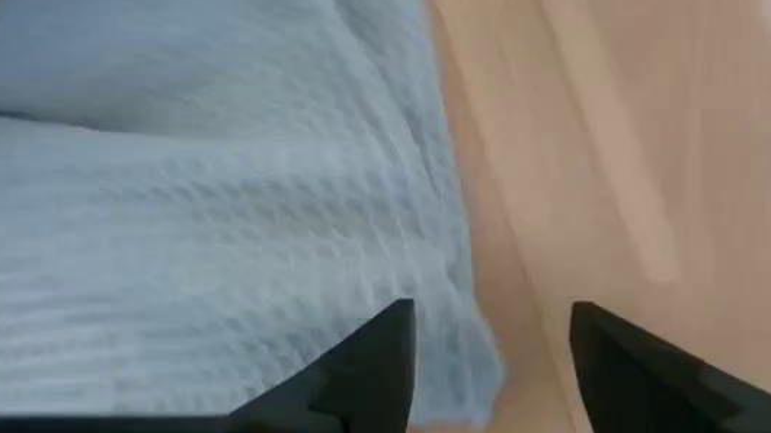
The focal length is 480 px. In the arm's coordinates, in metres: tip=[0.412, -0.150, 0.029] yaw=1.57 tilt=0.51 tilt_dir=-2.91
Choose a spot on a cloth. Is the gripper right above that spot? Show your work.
Cloth: at (223, 209)
Spot straight below the gripper: (498, 332)
Offset right in the picture ≈ -0.082 m
Offset up in the picture ≈ 0.037 m
Picture right, in the arm's axes = (cos(yaw), sin(yaw)) = (cos(1.57), sin(1.57)) = (0.001, 1.000)
Picture up, in the arm's axes = (-sin(yaw), cos(yaw)) = (-1.000, 0.001)
Move = offset right × picture right + offset up × picture up = -0.082 × (0.001, 1.000) + 0.037 × (-1.000, 0.001) = (-0.037, -0.082) m
Goal = tip + move = (0.412, -0.150) + (-0.037, -0.082) = (0.375, -0.232) m
Length of the move = √((-0.037)² + (-0.082)²) = 0.090 m
Lined up (within 0.02 m)? 0.090 ≥ 0.02, so no
